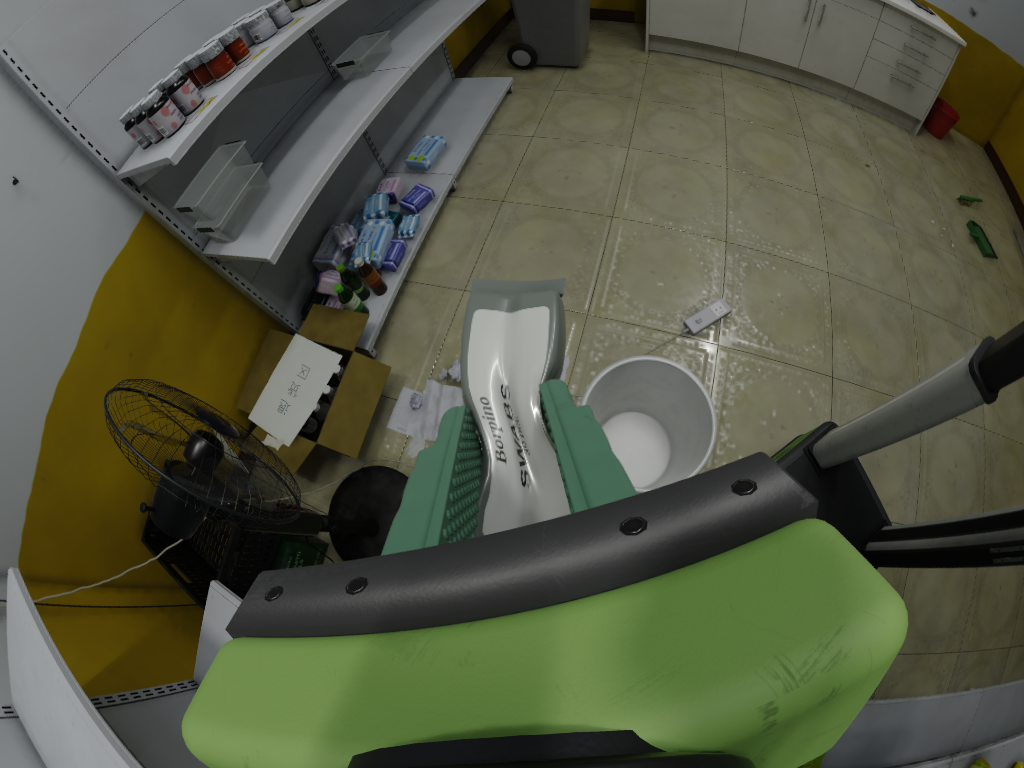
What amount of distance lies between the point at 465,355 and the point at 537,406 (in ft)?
0.142

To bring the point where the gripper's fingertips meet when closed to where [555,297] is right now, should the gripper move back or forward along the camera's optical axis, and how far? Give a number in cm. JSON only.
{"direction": "forward", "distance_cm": 2.0}

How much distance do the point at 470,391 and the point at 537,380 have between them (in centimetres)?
3.0

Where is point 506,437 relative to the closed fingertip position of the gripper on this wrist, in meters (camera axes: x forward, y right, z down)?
(-0.006, -0.001, 0.008)

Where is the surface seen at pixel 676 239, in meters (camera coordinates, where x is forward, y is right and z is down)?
(1.589, 0.681, -0.598)

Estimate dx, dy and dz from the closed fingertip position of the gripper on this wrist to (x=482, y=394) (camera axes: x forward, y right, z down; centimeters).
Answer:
(0.2, -1.2, -1.0)

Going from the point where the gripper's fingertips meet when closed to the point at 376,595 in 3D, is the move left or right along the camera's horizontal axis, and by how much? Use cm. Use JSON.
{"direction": "left", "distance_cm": 2.2}

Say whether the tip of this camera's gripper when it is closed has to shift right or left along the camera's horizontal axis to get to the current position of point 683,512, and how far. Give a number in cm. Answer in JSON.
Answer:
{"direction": "right", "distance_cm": 2.9}

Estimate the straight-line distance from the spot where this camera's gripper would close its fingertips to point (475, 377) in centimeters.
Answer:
2.5

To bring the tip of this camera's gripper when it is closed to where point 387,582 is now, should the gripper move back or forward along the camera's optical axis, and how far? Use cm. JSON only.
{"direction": "back", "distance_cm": 11.8}

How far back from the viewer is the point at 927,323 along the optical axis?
126.1cm

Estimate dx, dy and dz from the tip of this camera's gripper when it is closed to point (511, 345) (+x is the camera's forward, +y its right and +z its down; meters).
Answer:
(0.016, 0.001, -0.033)

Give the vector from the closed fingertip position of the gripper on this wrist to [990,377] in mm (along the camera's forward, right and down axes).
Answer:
(166, 751, -25)

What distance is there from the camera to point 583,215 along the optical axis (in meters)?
1.699

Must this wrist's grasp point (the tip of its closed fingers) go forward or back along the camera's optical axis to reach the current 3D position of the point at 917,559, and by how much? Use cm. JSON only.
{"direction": "forward", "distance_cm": 42.9}

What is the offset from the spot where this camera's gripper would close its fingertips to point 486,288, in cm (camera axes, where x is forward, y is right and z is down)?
(3.8, -1.3, -6.7)

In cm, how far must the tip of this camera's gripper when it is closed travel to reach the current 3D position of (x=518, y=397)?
1.0

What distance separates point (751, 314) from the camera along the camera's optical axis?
1.427m

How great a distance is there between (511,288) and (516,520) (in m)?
0.121

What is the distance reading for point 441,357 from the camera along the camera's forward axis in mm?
1569
